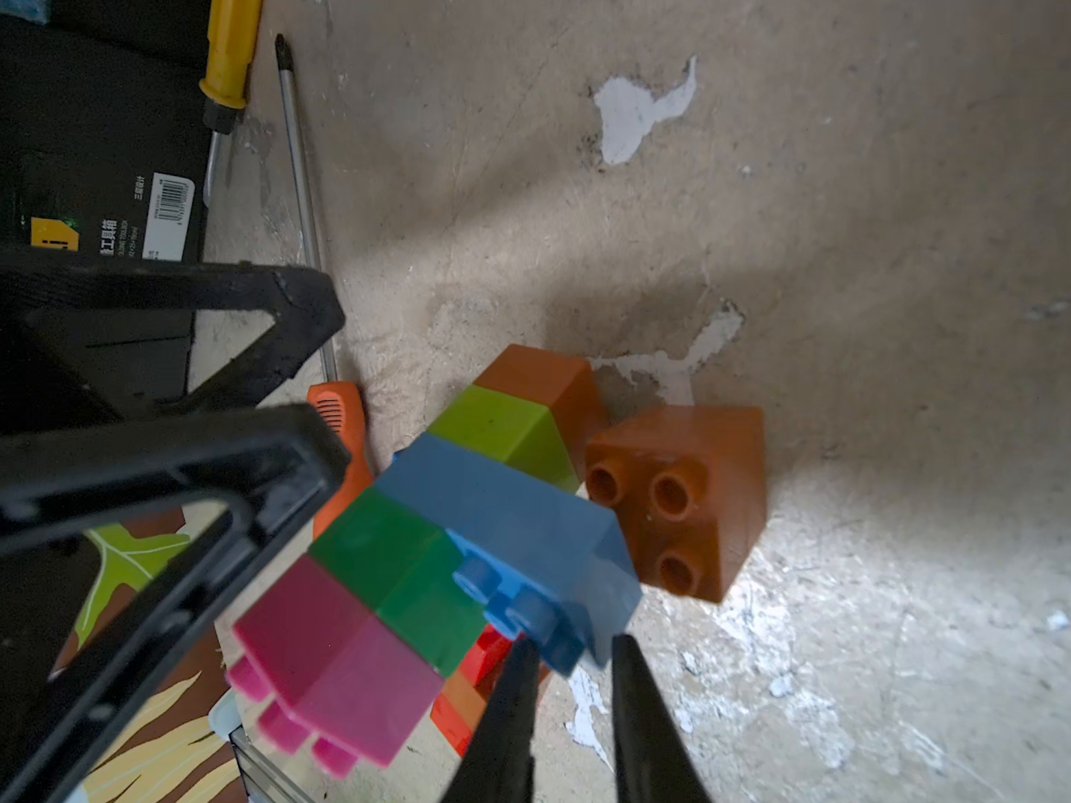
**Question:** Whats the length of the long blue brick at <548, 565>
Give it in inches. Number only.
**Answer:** 2.6

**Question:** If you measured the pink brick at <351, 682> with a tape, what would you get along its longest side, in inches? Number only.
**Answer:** 1.6

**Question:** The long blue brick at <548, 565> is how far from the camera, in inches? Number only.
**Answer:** 3.4

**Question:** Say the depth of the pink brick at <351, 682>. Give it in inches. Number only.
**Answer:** 3.4

